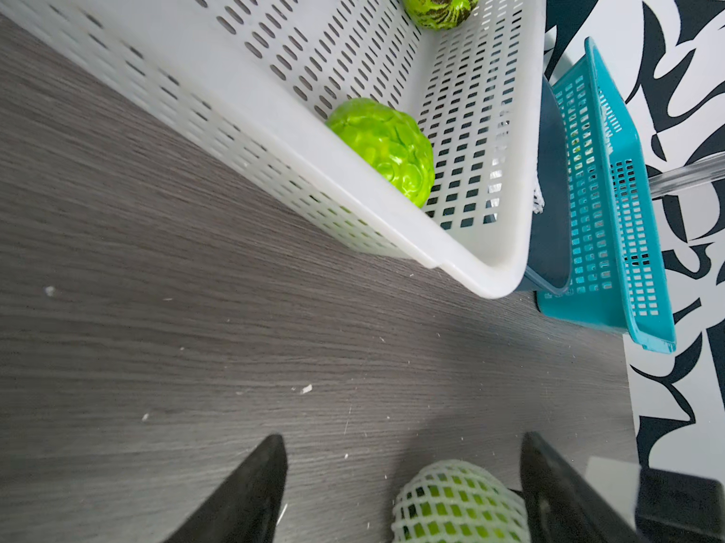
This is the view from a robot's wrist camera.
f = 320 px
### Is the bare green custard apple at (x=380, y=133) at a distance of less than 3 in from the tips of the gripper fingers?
No.

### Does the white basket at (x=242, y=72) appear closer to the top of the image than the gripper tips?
Yes.

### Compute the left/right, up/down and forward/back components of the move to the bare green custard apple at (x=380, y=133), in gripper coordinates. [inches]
Left by 0.3 in, up by 2.9 in, forward by 4.4 in.

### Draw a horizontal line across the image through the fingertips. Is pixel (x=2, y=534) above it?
No.

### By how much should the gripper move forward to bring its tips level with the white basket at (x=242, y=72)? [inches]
1.0 in.

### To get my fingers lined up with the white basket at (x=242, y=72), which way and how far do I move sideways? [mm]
Left by 37 mm.

